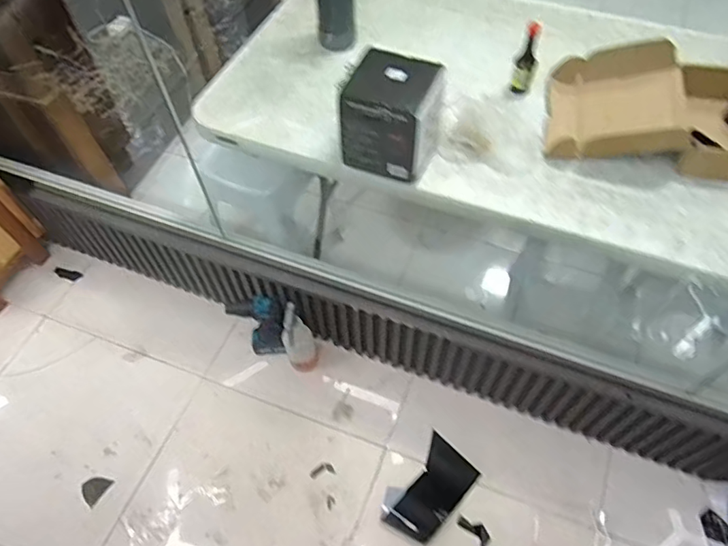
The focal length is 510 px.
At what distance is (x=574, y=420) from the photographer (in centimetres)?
141.8

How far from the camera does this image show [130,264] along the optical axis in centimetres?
175.6

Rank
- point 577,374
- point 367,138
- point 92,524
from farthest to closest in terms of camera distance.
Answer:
point 92,524 → point 577,374 → point 367,138

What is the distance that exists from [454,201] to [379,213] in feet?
2.593

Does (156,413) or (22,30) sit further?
(22,30)

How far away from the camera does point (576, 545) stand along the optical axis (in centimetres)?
129.2

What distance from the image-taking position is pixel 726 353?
1.587m

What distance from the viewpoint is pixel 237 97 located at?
119.2 centimetres

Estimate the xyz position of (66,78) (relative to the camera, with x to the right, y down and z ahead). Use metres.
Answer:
(-1.037, -0.673, 1.862)

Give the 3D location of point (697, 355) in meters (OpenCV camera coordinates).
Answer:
(1.101, 0.271, 1.644)

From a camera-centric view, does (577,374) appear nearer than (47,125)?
Yes

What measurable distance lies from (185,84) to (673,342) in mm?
2053

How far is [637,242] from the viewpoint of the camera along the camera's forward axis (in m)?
0.939

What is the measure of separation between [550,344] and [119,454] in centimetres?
123.5

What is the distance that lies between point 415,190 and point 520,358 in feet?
1.714

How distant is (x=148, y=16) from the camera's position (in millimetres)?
1897

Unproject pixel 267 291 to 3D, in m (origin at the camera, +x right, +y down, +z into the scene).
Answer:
(-0.279, 0.056, 1.485)

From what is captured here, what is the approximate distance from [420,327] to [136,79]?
1409mm

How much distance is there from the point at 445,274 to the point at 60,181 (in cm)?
127.3

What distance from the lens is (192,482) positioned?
1.391 m

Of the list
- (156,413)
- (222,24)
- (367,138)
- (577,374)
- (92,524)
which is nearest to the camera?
(367,138)

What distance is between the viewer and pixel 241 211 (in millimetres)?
1569

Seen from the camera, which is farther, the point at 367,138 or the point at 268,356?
the point at 268,356
